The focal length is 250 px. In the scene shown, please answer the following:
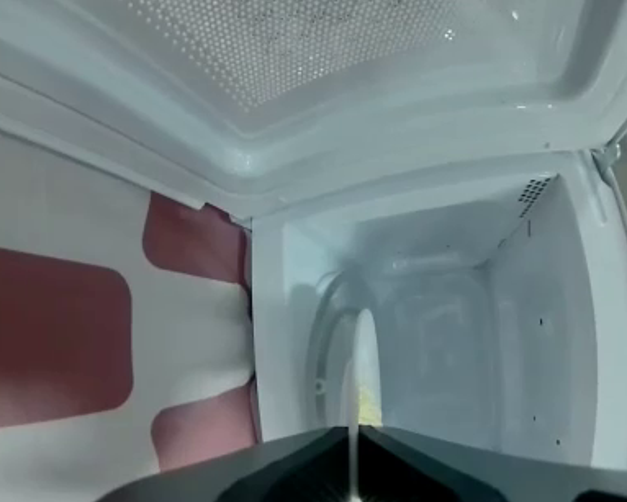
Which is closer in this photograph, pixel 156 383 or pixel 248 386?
pixel 156 383

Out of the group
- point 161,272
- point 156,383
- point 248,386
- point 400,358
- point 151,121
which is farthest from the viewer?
point 400,358

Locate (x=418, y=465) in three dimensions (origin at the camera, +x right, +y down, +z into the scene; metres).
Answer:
(0.030, 0.063, 0.051)

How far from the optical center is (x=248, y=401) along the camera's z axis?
0.160m

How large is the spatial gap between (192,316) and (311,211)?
0.102m

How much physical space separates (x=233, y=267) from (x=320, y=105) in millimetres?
128

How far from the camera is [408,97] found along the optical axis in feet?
0.306

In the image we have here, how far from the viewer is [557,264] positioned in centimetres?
11.6

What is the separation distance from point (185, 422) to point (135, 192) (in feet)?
0.444

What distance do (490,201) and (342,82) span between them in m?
0.121

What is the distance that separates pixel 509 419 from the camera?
0.698ft

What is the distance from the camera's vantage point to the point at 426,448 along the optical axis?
0.196 feet

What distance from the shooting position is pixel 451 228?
0.235 meters

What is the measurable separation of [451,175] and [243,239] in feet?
0.500

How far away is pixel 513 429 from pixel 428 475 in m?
0.311

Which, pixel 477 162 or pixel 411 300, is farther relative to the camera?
pixel 411 300

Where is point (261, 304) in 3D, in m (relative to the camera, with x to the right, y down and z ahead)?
(-0.036, 0.036, 0.166)

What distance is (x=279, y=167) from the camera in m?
0.131

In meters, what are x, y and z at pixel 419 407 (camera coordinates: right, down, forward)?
(0.163, 0.240, 0.308)

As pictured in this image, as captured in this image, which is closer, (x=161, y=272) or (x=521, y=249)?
(x=161, y=272)

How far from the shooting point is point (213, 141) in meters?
0.116

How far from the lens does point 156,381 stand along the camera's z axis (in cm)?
11.2

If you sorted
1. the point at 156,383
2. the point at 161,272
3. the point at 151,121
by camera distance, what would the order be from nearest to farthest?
the point at 151,121 < the point at 156,383 < the point at 161,272
